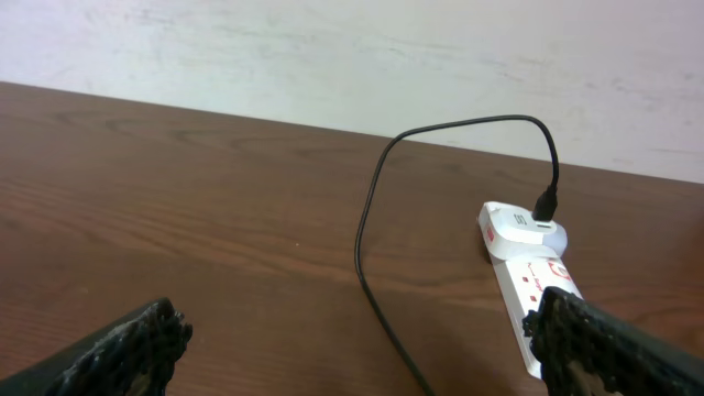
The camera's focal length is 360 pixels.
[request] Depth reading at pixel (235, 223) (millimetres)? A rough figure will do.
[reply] From the look of it, pixel (235, 223) is 381 mm from the camera.
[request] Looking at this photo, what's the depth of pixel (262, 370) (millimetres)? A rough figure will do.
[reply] The depth of pixel (262, 370) is 248 mm.
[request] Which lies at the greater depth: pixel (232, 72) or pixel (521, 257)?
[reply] Between pixel (521, 257) and pixel (232, 72), the one that lies farther from the camera is pixel (232, 72).
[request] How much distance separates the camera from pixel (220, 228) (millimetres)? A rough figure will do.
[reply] In this image, the depth of pixel (220, 228) is roughly 372 mm.
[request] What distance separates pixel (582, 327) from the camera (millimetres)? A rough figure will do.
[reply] From the look of it, pixel (582, 327) is 74 mm from the camera.
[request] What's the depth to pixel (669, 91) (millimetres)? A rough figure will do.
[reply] The distance from the camera to pixel (669, 91) is 521 mm.
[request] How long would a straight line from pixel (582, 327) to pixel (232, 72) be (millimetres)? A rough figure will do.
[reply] The distance of pixel (582, 327) from pixel (232, 72) is about 622 mm.
